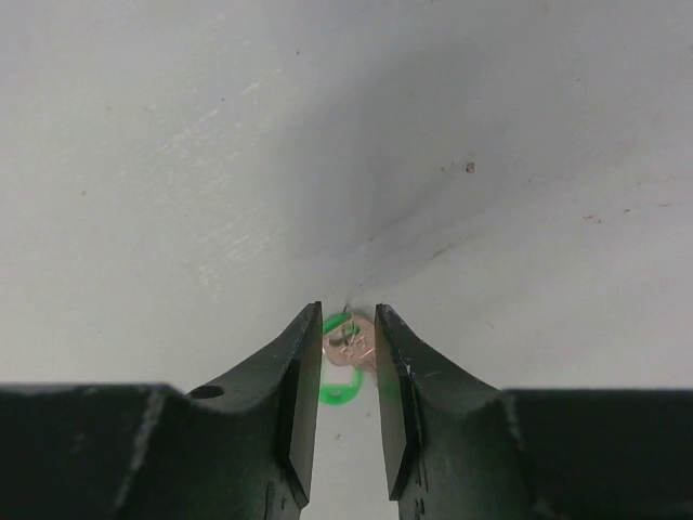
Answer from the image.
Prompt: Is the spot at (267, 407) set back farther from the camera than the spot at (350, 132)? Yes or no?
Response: No

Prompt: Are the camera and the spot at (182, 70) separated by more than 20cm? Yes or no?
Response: No

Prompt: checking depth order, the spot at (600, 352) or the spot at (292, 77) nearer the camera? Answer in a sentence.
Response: Between the spot at (600, 352) and the spot at (292, 77), the lens is nearest to the spot at (292, 77).

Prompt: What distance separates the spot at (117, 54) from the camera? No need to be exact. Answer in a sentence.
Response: Judging by eye, the spot at (117, 54) is 14cm from the camera.

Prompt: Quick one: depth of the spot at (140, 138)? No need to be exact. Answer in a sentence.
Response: Looking through the camera, the spot at (140, 138) is about 15cm away.

